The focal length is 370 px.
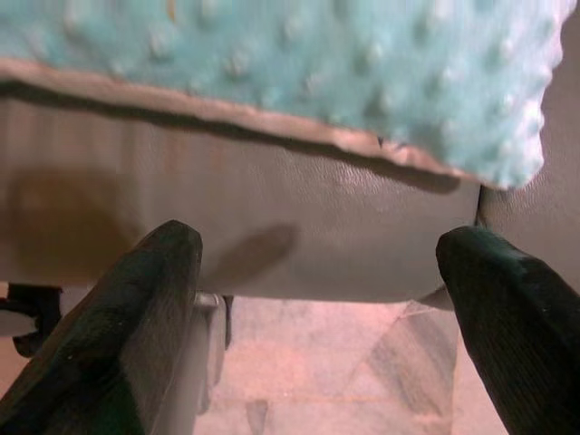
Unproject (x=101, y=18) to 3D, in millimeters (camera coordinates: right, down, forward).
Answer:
(-55, -57, 106)

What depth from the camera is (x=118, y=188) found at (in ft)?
0.579

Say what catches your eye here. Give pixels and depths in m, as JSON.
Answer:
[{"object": "blue pillow", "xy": [299, 64], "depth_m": 0.117}]

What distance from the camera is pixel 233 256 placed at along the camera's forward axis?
194 mm

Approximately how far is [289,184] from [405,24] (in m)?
0.094

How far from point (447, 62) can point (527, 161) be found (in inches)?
2.58

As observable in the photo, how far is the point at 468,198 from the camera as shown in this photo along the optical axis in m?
0.204

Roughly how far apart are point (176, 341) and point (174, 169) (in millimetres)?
113

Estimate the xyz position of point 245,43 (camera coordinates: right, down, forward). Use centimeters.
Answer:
(-1.4, -5.3, 11.2)

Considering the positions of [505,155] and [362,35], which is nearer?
[362,35]

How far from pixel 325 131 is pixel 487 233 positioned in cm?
7.5

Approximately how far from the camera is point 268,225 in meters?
0.189

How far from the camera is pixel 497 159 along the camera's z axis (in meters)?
0.145

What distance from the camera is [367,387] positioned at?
69.6cm

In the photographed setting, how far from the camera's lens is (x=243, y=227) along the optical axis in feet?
0.618

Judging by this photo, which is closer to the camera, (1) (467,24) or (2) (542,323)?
(2) (542,323)

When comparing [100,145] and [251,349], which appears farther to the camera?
[251,349]

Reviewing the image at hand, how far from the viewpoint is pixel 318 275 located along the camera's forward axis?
0.205m
